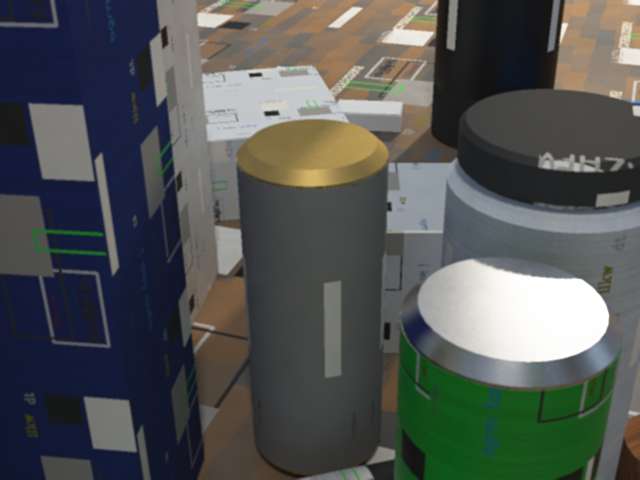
If you stretched a string from the can at pixel x=314, y=290 straight to the block at pixel x=373, y=114, how long would it be? Use a full sentence.
distance from the can at pixel x=314, y=290 to the block at pixel x=373, y=114 is roughly 37.5cm
Seen from the camera, which is farther off, the can at pixel x=314, y=290 or the block at pixel x=373, y=114? Use a full sentence.
In this photo, of the can at pixel x=314, y=290 and the block at pixel x=373, y=114, the more distant one is the block.
Are the camera and the spot at pixel x=634, y=309 separated by more than 40cm?
no
